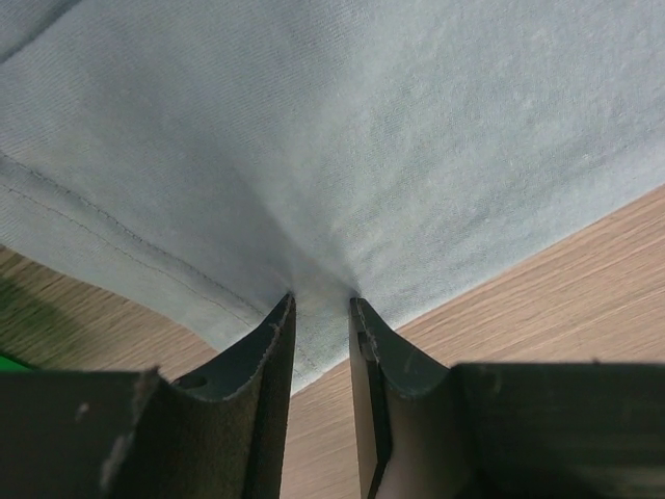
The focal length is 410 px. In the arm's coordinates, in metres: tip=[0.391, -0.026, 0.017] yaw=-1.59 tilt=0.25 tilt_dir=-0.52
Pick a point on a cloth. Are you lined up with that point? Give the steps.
Cloth: at (211, 156)
Where the gripper would land: (324, 300)
Gap right in the image ≈ -0.030 m
Gap up in the image ≈ 0.059 m
Image right, in the arm's axes = (cos(yaw), sin(yaw)) = (cos(-1.59), sin(-1.59)) = (-0.019, -1.000)
Image up, in the arm's axes = (-sin(yaw), cos(yaw)) = (1.000, -0.019)
Move = gap right · image right + gap up · image up = -0.030 · (-0.019, -1.000) + 0.059 · (1.000, -0.019) = (0.060, 0.029) m
Goal = tip + move = (0.391, -0.026) + (0.060, 0.029) = (0.451, 0.003) m
Distance to move = √(0.060² + 0.029²) = 0.067 m
Lined up (within 0.02 m)? 0.067 ≥ 0.02, so no
